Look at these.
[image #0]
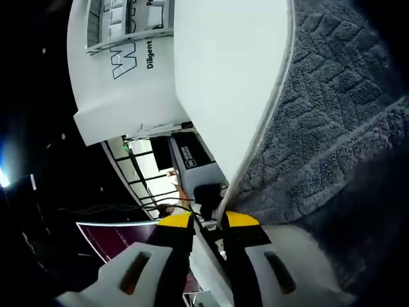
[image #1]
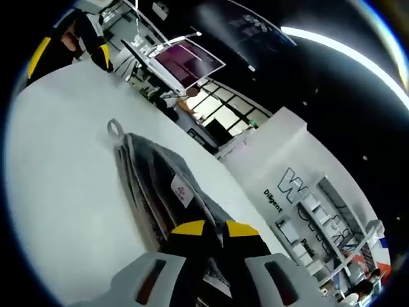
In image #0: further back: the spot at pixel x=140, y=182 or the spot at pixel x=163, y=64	The spot at pixel x=140, y=182.
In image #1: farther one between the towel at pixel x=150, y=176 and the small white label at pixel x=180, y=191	The towel.
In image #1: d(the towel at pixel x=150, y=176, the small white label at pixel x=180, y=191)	0.05m.
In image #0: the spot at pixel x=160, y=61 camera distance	1.87m.
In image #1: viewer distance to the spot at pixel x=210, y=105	4.78m.
